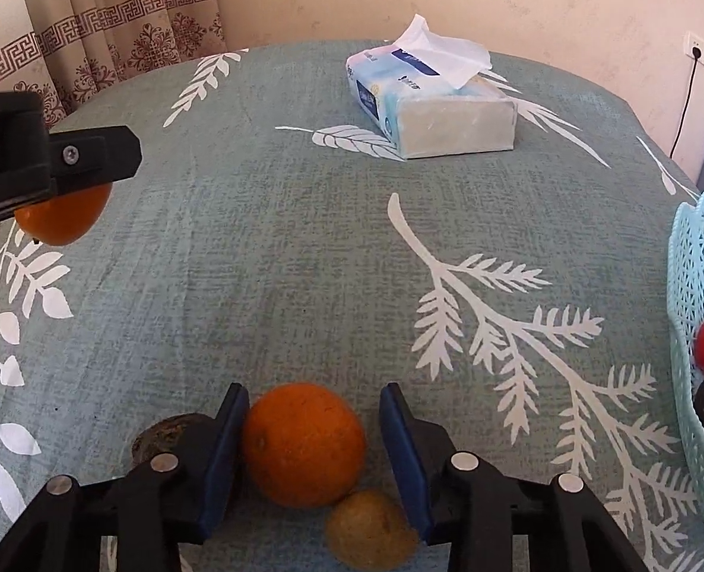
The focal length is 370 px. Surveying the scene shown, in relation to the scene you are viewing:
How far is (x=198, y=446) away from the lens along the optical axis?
0.080 metres

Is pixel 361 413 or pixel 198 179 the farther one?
pixel 198 179

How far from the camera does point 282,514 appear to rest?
4.02 inches

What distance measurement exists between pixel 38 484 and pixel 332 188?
21.8 centimetres

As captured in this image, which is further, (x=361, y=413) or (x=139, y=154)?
(x=361, y=413)

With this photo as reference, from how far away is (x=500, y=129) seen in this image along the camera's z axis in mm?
224

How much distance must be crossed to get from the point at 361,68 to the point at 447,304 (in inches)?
8.22

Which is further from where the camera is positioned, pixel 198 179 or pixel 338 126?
pixel 338 126

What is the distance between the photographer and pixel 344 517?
86mm

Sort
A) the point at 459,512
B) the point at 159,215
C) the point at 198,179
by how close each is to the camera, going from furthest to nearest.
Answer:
the point at 198,179 > the point at 159,215 > the point at 459,512

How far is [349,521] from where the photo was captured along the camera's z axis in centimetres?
8.4

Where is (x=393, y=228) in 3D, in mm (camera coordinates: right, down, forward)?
(22, -30, 186)

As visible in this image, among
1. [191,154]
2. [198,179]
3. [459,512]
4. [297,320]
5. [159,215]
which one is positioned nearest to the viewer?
[459,512]

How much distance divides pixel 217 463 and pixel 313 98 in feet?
1.033

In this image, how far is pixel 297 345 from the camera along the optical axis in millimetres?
145

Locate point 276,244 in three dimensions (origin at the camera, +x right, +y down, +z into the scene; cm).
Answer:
(-3.8, -2.1, 18.2)

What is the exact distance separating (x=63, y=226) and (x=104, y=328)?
83 millimetres

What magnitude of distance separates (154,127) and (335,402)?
33.2 cm

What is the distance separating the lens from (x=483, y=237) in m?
0.180

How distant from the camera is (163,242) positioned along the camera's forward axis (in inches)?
7.42

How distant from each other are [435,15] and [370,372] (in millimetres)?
1011

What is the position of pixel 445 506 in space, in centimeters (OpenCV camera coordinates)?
(2.1, 4.7, 6.6)

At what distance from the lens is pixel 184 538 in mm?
58
